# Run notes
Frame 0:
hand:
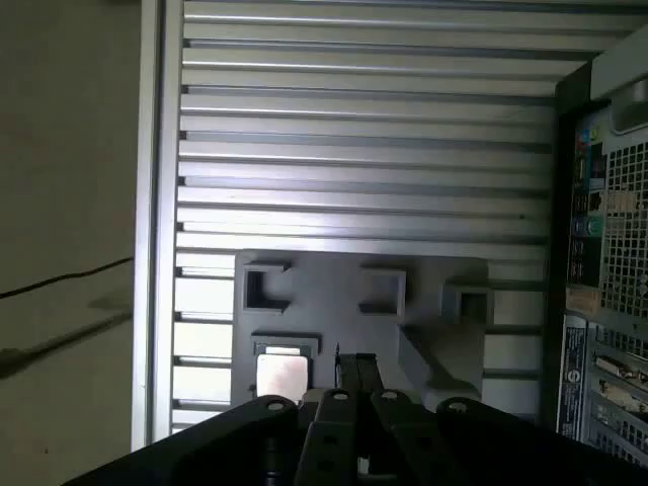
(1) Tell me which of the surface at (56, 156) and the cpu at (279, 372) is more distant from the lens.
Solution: the surface at (56, 156)
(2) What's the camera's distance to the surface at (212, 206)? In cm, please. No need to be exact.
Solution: 35cm
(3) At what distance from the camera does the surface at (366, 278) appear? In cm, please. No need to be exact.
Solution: 34cm
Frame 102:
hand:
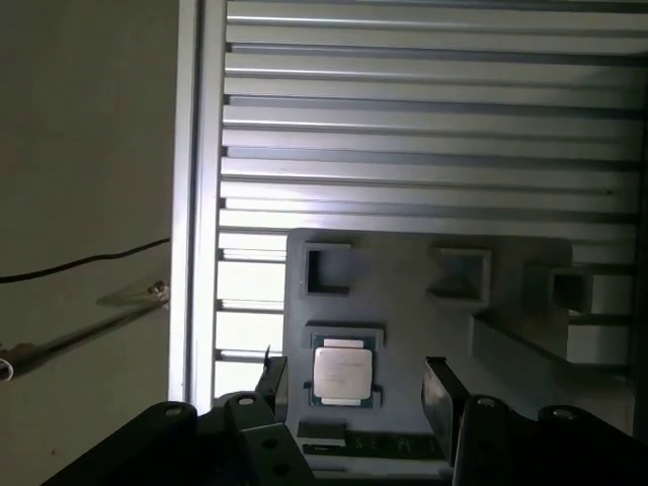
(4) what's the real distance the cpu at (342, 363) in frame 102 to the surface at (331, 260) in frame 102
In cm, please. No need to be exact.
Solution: 8cm
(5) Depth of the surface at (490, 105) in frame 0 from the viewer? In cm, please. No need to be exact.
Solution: 34cm
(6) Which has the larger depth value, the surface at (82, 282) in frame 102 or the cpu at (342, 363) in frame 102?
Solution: the surface at (82, 282) in frame 102
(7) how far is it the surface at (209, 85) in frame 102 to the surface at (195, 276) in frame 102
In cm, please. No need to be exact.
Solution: 15cm
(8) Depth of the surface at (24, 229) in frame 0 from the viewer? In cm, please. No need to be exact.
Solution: 121cm
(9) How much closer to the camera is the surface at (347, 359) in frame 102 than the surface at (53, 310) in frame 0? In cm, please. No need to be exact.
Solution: 93cm
